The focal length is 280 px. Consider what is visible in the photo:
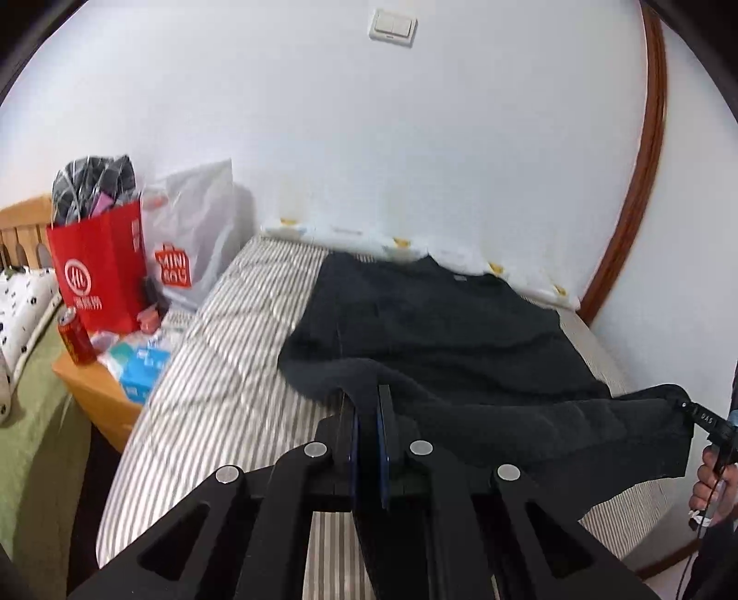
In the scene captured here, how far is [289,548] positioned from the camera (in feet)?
0.142

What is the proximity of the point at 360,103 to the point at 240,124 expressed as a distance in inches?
9.65

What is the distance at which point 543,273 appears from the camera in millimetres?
648

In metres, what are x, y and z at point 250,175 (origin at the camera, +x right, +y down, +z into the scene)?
(-0.236, -0.300, 0.502)

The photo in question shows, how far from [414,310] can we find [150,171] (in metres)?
0.670

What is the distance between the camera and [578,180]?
1.601ft

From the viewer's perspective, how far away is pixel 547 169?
0.484 meters

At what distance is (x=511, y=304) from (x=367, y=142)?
0.427 m

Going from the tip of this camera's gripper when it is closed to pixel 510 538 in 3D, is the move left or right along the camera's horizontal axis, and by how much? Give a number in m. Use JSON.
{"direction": "right", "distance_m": 0.034}

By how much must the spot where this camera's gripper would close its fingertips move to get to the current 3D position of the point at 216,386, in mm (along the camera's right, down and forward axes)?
(-151, 34, 127)

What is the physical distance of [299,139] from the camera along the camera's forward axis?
46.6 cm

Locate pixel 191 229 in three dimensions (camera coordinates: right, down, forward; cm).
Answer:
(-31.9, -16.6, 43.6)

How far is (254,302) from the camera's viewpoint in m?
0.377

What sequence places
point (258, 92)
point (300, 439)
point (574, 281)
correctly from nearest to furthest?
point (300, 439) → point (258, 92) → point (574, 281)

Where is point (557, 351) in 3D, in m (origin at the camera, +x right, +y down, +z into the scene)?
(0.340, 0.056, 0.410)

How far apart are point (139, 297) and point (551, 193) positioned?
0.952 m

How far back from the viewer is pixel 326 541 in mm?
167

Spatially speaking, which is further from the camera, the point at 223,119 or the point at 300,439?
the point at 223,119

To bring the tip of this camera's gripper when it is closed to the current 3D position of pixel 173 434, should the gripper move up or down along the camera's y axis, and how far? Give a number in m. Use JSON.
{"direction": "down", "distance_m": 0.070}

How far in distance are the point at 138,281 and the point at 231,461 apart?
1.557ft

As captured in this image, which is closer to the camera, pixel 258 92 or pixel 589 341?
pixel 258 92

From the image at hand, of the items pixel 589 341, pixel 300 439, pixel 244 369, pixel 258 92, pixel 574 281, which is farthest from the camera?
pixel 574 281

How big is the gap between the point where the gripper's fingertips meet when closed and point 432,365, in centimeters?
21.9

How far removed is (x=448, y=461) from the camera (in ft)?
0.237

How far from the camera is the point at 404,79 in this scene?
0.392 metres

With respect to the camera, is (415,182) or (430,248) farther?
(430,248)

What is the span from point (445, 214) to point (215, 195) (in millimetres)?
473
